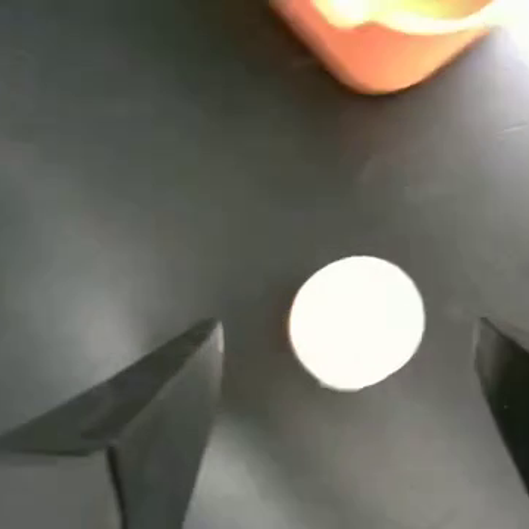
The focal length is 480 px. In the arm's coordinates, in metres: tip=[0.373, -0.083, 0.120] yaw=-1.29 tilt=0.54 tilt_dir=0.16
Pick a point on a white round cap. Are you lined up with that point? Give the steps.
White round cap: at (356, 313)
Going straight down, the gripper lands at: (330, 343)
Gap right in the picture ~ 0.009 m
Gap up in the picture ~ 0.011 m
Picture right, in the arm's axes = (cos(yaw), sin(yaw)) = (cos(-1.29), sin(-1.29)) = (0.277, -0.961)
Picture up, in the arm's axes = (-sin(yaw), cos(yaw)) = (0.961, 0.277)
Move = gap right * picture right + gap up * picture up = 0.009 * (0.277, -0.961) + 0.011 * (0.961, 0.277) = (0.013, -0.006) m
Goal = tip + move = (0.373, -0.083) + (0.013, -0.006) = (0.386, -0.089) m
Distance to move = sqrt(0.013**2 + (-0.006)**2) = 0.014 m
Lined up (within 0.02 m)? 0.014 < 0.02, so yes
